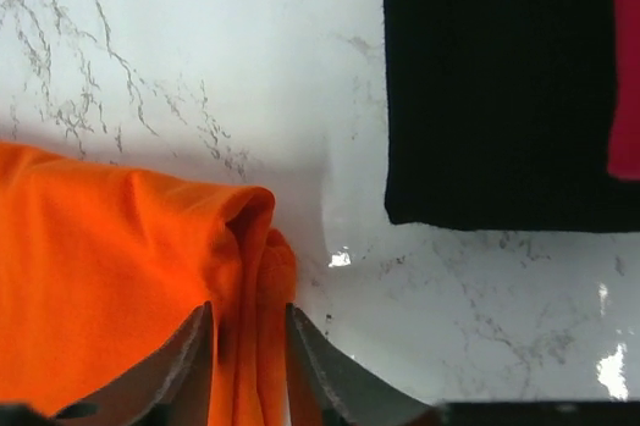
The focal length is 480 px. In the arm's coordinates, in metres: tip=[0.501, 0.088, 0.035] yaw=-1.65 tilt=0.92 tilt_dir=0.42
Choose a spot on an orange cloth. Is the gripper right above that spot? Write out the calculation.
Orange cloth: pixel (54, 269)
Where the gripper would land: (253, 317)
Gap right in the picture ≈ -0.089 m
Gap up in the picture ≈ 0.010 m
Picture right, in the arm's axes = (cos(yaw), sin(yaw)) = (cos(-1.65), sin(-1.65)) = (-0.079, -0.997)
Picture up, in the arm's axes = (-sin(yaw), cos(yaw)) = (0.997, -0.079)
Move = gap right * picture right + gap up * picture up = -0.089 * (-0.079, -0.997) + 0.010 * (0.997, -0.079) = (0.017, 0.088) m
New position = tip + move = (0.501, 0.088) + (0.017, 0.088) = (0.518, 0.176) m
Distance to move = sqrt(0.017^2 + 0.088^2) = 0.090 m
Lined up (within 0.02 m)? 0.090 >= 0.02, so no
